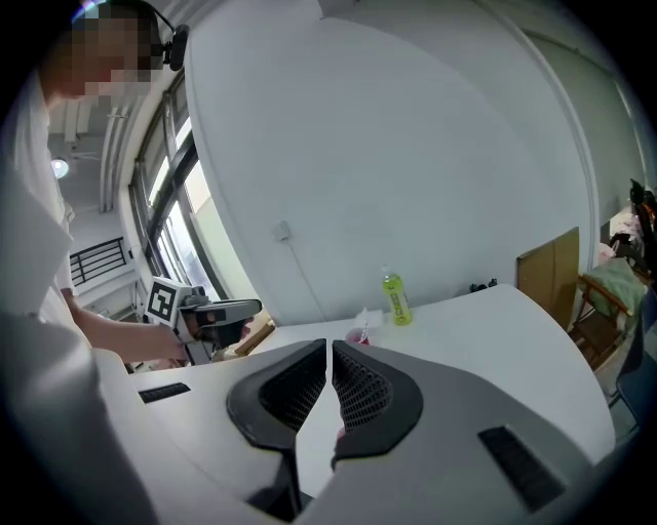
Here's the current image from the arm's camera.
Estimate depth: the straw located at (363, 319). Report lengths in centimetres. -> 52.4cm
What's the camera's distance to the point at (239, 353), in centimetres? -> 74.3cm
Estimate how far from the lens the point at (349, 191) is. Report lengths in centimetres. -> 60.6cm
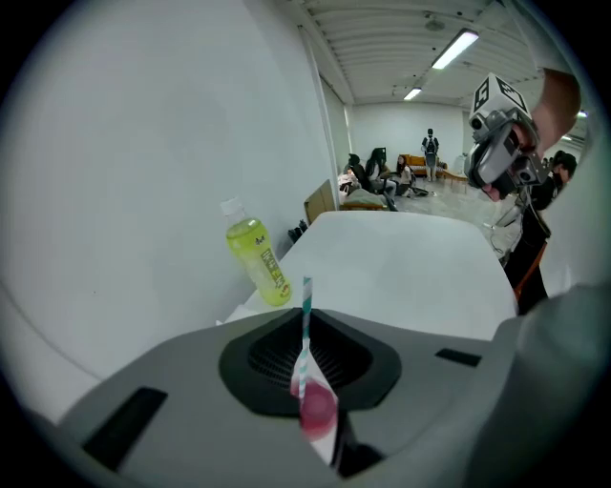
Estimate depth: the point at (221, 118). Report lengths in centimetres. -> 31.6cm
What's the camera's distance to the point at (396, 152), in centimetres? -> 421.3cm
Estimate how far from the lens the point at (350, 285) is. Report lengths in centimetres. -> 29.2cm
